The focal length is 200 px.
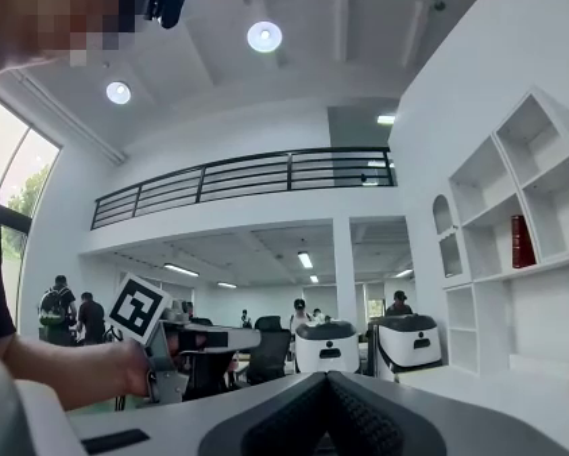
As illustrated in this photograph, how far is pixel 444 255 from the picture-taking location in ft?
3.35

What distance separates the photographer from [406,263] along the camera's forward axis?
4945mm

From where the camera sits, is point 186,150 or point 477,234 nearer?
point 477,234

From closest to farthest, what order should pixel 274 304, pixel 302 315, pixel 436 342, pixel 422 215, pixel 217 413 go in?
pixel 217 413 < pixel 436 342 < pixel 422 215 < pixel 302 315 < pixel 274 304

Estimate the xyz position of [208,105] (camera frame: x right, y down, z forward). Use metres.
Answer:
(-1.671, -2.606, 4.196)

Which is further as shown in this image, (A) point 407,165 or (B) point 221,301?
(B) point 221,301

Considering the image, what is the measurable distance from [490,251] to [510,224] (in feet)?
0.63

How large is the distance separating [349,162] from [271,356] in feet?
9.97

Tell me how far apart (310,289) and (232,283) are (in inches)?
93.86

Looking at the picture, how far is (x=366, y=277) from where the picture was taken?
540.3 cm

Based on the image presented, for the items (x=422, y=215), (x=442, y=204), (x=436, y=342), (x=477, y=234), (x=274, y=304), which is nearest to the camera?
(x=477, y=234)

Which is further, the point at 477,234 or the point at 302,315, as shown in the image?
the point at 302,315

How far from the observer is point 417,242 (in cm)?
203.8

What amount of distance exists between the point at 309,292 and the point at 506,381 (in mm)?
5539

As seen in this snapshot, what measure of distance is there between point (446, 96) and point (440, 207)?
109.0 centimetres

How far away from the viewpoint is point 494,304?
664 mm

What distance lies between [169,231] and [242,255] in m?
1.82

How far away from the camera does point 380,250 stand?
4.34m

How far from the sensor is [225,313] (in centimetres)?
602.0

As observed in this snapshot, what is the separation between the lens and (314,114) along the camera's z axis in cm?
406.3

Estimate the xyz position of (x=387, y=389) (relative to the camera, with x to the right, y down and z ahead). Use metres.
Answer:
(0.044, 0.071, 0.064)

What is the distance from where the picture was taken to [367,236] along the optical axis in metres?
3.72

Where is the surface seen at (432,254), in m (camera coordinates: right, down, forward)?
(1.459, 0.214, 1.682)
